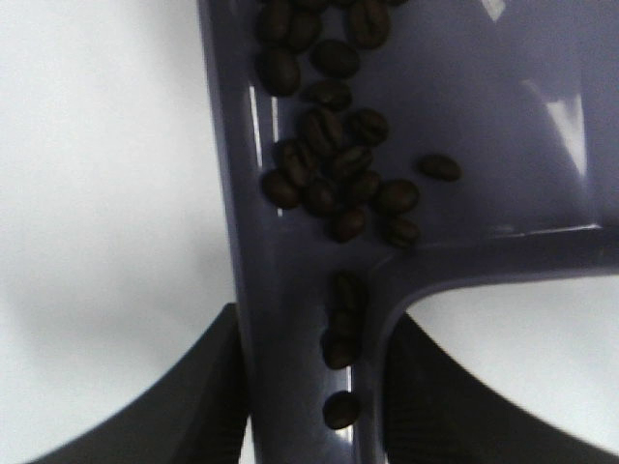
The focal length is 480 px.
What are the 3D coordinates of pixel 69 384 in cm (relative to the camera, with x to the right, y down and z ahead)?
(-7.1, 5.2, 14.4)

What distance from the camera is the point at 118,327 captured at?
0.139 meters

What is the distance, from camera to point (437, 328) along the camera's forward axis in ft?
0.458

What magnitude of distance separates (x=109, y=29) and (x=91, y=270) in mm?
65

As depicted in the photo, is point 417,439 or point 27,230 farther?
point 27,230

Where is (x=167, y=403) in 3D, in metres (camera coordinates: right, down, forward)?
(-0.022, 0.030, 0.075)

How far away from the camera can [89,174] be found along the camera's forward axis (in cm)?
12.8

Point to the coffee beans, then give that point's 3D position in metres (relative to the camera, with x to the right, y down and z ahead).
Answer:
(339, 173), at (0.008, -0.010, 0.120)

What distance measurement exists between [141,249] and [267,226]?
0.118 ft

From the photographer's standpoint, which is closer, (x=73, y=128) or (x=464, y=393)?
(x=464, y=393)

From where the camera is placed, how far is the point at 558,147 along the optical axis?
0.123 metres

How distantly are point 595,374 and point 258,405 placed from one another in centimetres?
10.1

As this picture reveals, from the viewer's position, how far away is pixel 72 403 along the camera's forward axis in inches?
5.70

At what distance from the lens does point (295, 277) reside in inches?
5.14

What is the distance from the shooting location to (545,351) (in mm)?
142

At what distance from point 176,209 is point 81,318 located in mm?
45

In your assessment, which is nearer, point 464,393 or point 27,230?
point 464,393

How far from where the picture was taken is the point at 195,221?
130mm
